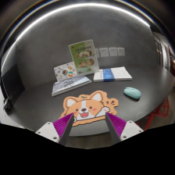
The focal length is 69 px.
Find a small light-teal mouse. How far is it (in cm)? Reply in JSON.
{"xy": [132, 93], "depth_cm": 28.7}
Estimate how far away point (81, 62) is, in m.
0.582
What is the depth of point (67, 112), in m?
0.292
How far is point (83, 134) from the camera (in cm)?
19.8
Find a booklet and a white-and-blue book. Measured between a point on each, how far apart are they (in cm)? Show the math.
Booklet: at (69, 83), depth ≈ 54.6 cm
White-and-blue book: at (114, 74), depth ≈ 51.1 cm
Difference across the image ≈ 37.1 cm
Depth difference = 54.6 - 51.1 = 3.5 cm
Distance = sqrt(difference across the image^2 + depth difference^2) = sqrt(37.1^2 + 3.5^2) = 37.3 cm
